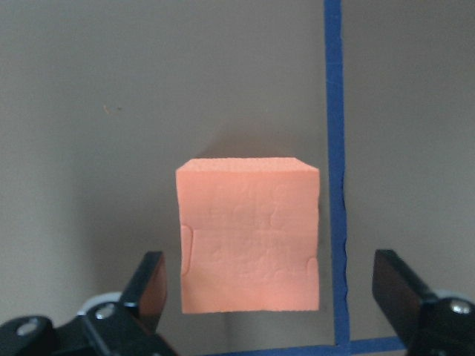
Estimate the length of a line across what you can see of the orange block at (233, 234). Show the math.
Actual size ≈ 5.3 cm
Edges: (181, 236), (317, 233)
Size in pixels = √((317 − 181)² + (236 − 233)²) = 136 px
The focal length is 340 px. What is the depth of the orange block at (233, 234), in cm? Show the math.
Depth = focal length × actual size ÷ size in pixels = 340 × 5.3 ÷ 136 = 13.2 cm
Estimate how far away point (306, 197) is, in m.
0.133
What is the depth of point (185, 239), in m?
0.134
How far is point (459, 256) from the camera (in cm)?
18.7
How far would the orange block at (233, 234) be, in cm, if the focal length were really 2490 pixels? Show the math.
Depth = focal length × actual size ÷ size in pixels = 2490 × 5.3 ÷ 136 = 97.0 cm
